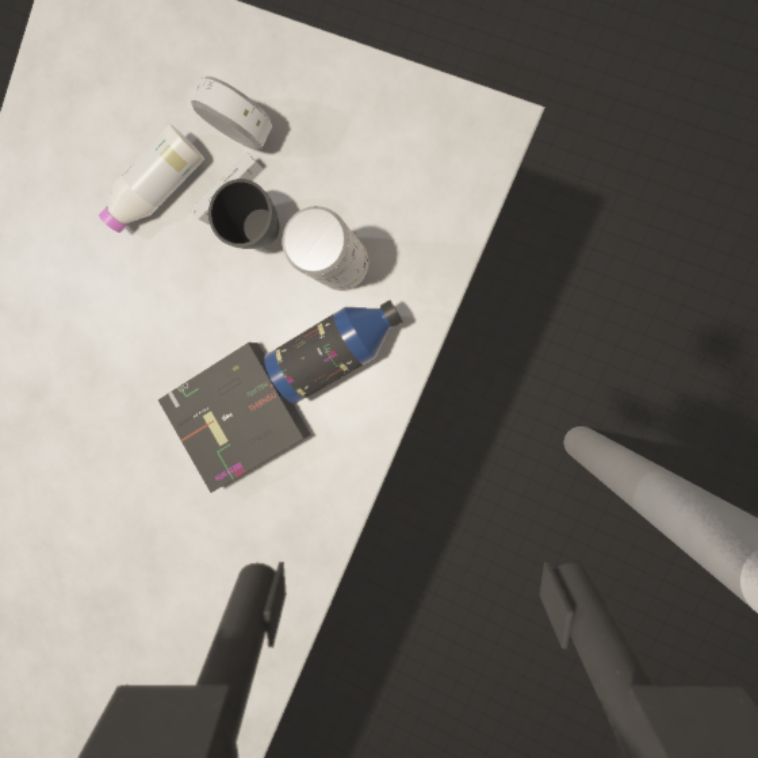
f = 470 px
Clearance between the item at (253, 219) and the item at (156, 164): 2.7 in
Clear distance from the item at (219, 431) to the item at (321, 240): 4.4 in
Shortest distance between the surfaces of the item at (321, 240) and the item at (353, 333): 0.9 in
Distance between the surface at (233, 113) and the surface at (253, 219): 4.6 in
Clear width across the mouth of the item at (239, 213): 2.6 in
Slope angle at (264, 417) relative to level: 0 deg
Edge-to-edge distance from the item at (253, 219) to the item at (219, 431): 4.2 in
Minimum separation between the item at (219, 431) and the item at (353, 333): 0.6 in
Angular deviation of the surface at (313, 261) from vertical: 90 deg
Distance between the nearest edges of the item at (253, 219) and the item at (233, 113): 1.8 in
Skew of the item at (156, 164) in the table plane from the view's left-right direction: 41 deg
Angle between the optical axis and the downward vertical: 9 deg
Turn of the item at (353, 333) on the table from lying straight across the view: 30 deg
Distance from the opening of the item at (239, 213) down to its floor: 2.2 in
